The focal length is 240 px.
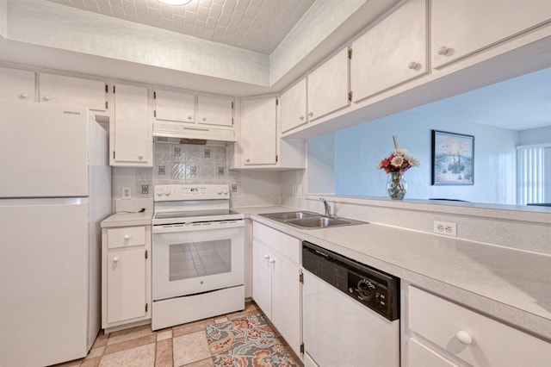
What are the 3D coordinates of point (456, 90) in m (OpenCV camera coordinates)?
(0.92, -0.47, 1.19)

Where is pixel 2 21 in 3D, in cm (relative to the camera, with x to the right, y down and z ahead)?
(-174, -103, 150)

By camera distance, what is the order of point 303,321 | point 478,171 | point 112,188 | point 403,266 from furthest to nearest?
point 478,171, point 112,188, point 303,321, point 403,266

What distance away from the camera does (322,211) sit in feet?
7.05

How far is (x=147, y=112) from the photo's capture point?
7.26ft

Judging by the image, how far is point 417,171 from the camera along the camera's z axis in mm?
3533

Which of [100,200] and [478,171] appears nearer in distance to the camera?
[100,200]

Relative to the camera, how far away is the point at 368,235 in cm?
131

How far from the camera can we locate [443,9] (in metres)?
1.01

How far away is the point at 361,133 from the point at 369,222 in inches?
63.5

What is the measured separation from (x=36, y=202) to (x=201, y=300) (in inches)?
53.1

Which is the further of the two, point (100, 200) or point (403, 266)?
point (100, 200)

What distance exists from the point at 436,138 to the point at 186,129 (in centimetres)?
373

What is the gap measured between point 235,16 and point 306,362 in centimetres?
239

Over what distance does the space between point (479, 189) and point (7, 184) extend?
20.6ft

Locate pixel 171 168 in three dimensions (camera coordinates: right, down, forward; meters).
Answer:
(-1.11, -0.16, 2.52)

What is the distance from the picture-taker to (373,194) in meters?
3.10

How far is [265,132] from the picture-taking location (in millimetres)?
2490

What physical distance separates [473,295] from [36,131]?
2.28 metres

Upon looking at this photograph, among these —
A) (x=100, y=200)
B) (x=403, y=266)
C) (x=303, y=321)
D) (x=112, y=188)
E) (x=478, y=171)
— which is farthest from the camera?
(x=478, y=171)

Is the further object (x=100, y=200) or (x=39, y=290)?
(x=100, y=200)

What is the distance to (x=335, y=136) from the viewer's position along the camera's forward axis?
269 cm

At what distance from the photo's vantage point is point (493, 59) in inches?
35.2
